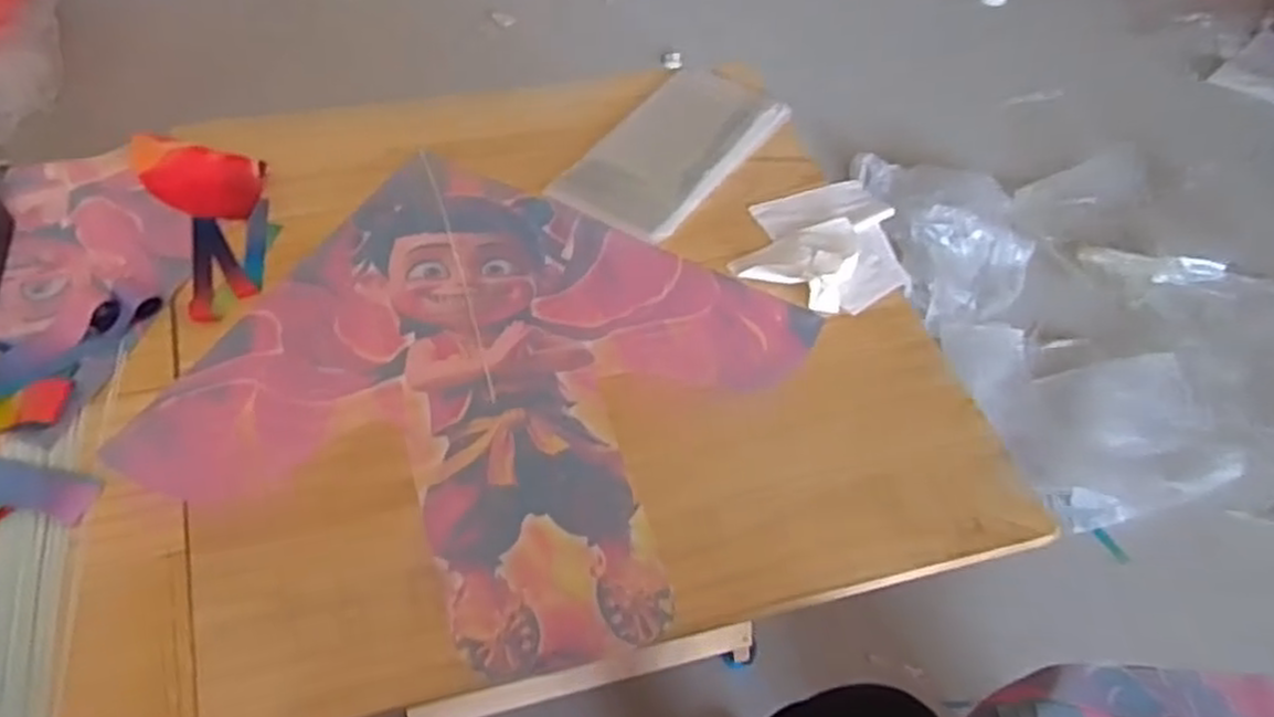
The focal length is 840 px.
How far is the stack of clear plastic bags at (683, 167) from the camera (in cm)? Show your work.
Edge pixels: (600, 220), (745, 82)
Actual span ≈ 25.7 cm
Span in the image = sqrt((745 - 600)^2 + (220 - 82)^2) = 200 px
Distance = focal length * actual span / span in the image = 840 * 25.7 / 200 = 107.9 cm
